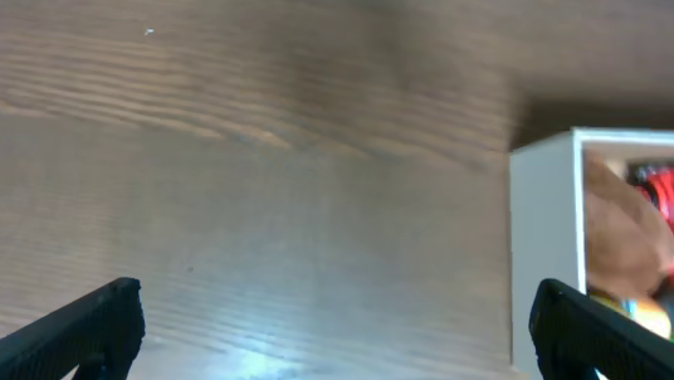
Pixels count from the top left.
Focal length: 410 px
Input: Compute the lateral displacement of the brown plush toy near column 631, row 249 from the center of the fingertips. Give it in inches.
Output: Best guess: 8.2 in to the right.
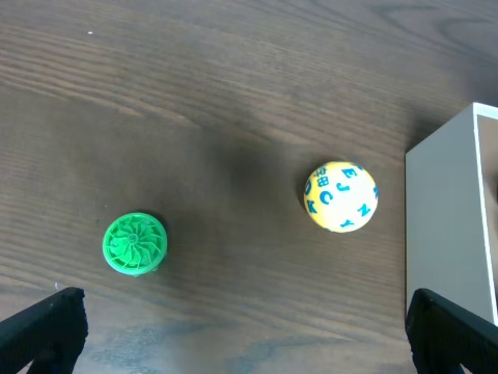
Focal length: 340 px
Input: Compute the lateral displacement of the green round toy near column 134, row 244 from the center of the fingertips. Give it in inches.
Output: Best guess: 3.5 in to the left.
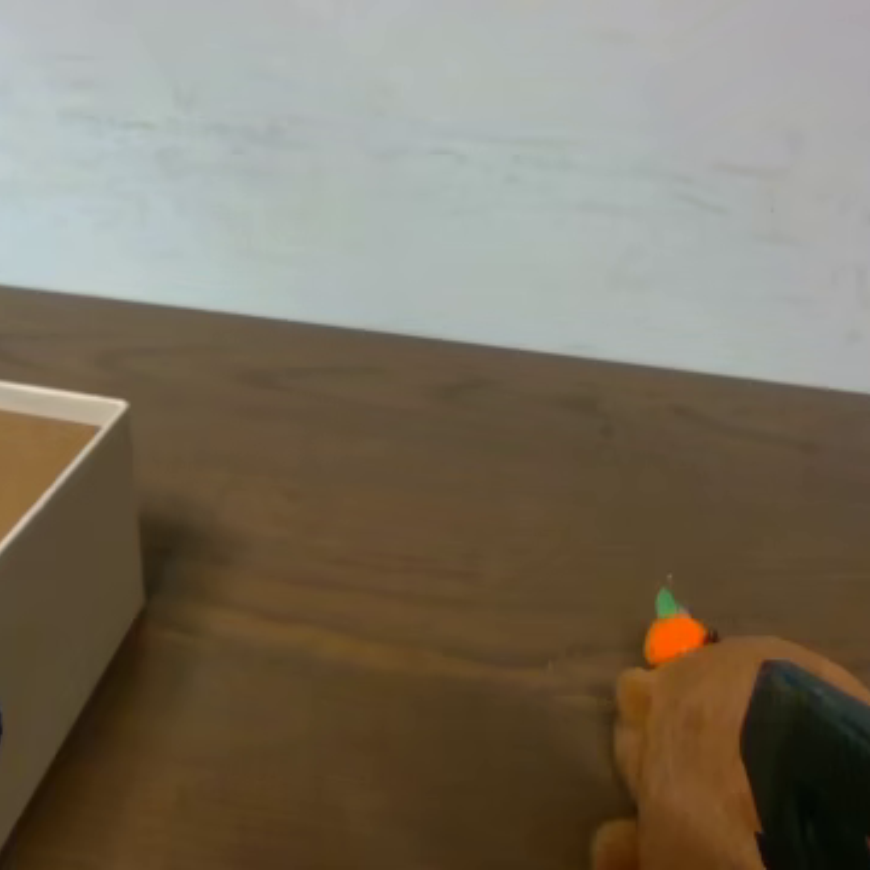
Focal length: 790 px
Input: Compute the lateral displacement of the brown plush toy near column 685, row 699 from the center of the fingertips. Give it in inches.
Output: Best guess: 3.9 in to the right.
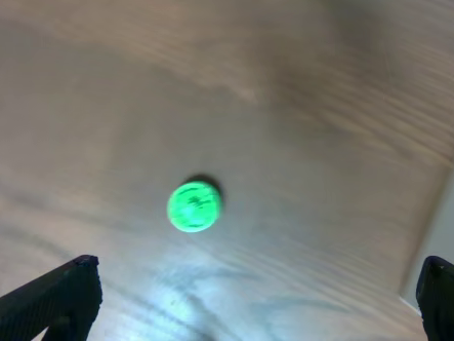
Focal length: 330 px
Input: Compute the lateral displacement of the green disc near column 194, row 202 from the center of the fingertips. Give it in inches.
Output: Best guess: 2.5 in to the left.
